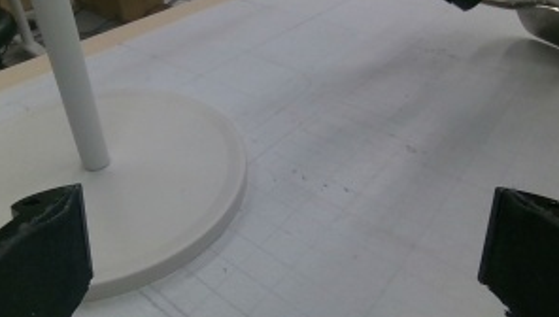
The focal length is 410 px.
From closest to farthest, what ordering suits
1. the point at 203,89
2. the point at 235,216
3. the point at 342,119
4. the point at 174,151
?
the point at 235,216, the point at 174,151, the point at 342,119, the point at 203,89

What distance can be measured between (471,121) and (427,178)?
0.095m

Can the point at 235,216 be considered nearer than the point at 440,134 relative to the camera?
Yes

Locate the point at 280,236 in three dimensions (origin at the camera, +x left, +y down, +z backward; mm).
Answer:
(0, 48, -250)

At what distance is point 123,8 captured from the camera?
2048 mm

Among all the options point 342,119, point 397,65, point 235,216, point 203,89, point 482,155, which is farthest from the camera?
point 397,65

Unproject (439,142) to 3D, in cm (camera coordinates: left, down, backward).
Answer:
(-12.5, -1.2, -33.5)

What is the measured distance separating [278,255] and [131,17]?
2.166 metres

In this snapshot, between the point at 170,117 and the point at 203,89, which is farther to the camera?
the point at 203,89

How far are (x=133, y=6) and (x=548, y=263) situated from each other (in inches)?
90.78

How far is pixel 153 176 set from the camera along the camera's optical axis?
0.888ft

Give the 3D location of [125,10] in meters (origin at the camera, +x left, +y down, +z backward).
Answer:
(0.787, -0.756, -2.063)

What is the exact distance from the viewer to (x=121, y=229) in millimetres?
234

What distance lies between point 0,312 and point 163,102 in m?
0.302

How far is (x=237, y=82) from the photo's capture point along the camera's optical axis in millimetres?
400

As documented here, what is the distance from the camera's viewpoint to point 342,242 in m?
0.249

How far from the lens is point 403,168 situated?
0.308m

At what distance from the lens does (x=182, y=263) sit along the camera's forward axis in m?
0.228

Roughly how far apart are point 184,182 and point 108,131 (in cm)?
8.8

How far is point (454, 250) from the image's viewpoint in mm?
250

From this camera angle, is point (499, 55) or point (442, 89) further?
point (499, 55)

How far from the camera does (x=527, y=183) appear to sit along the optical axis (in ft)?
0.988
